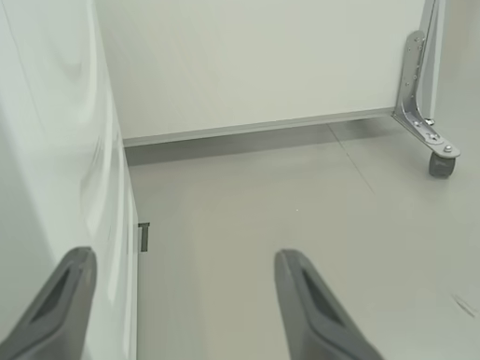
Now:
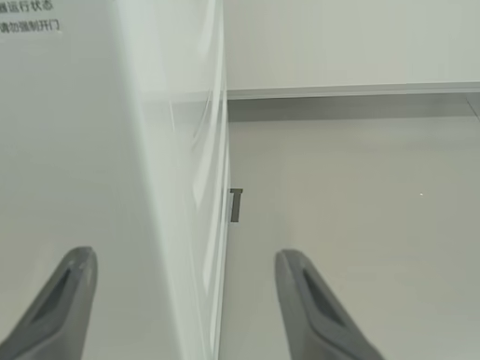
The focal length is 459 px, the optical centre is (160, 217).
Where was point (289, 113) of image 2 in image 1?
[186, 153]
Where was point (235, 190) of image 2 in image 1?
[142, 224]
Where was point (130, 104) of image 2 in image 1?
[18, 166]
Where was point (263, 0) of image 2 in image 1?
[148, 61]
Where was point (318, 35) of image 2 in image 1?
[198, 87]
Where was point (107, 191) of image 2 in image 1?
[11, 226]
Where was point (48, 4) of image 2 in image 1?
out of view
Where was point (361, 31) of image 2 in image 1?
[232, 81]
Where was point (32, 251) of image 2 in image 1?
out of view
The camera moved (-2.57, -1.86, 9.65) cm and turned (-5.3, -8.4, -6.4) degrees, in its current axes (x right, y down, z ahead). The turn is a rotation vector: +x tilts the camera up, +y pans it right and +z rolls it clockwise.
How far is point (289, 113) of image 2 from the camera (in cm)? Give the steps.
Same point in image 1: (186, 153)
Lens distortion: small
With the camera's turn undone = (186, 153) rotated by (5.3, 8.4, 6.4) degrees = (265, 115)
Disparity in x = 265 - 289 = -24 px
Pixels from centre = 265 - 160 = 105 px
Depth = (focal length × move right - pixels from centre × move ahead) / disparity = (459 × (-2.57) - 105 × 9.65) / (-24) = (-1179.63 - 1013.25) / (-24) = -2192.88 / (-24) = 91.4 cm
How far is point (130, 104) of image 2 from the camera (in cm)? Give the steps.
Same point in image 1: (18, 166)
Lens distortion: small
With the camera's turn undone = (18, 166) rotated by (5.3, 8.4, 6.4) degrees = (96, 113)
Disparity in x = 96 - 130 = -34 px
Pixels from centre = 96 - 160 = -64 px
Depth = (focal length × move right - pixels from centre × move ahead) / disparity = (459 × (-2.57) - (-64) × 9.65) / (-34) = (-1179.63 - (-617.6)) / (-34) = -562.03 / (-34) = 16.5 cm
